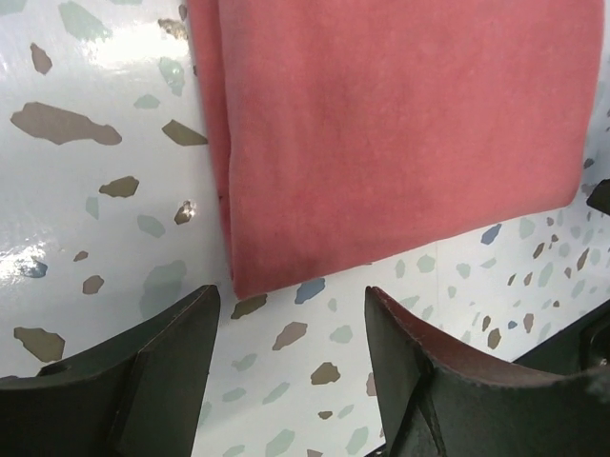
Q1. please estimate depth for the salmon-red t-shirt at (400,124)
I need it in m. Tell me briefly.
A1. Roughly 0.176 m.

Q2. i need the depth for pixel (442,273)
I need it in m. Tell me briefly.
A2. Its depth is about 0.233 m.

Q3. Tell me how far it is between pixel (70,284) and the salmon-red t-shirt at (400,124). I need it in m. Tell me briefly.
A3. About 0.156 m.

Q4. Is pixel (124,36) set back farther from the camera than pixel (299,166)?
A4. No

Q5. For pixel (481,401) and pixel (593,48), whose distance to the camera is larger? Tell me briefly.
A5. Pixel (593,48) is further.

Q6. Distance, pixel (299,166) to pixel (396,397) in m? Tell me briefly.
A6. My estimate is 0.099 m.

